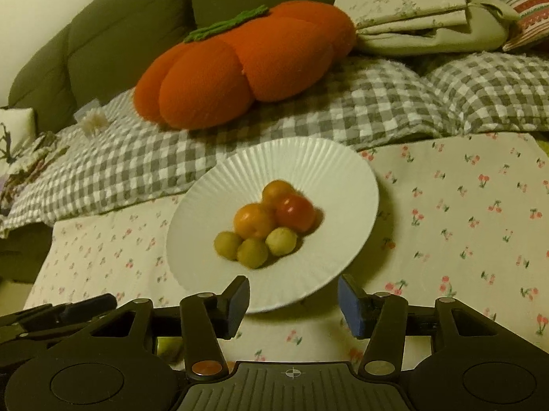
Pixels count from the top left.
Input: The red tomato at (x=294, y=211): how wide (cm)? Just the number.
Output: 3.8
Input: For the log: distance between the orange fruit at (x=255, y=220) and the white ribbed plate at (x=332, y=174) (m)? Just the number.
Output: 0.092
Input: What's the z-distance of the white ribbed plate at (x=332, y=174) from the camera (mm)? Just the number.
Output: 297
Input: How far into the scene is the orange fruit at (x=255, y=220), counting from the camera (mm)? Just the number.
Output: 267
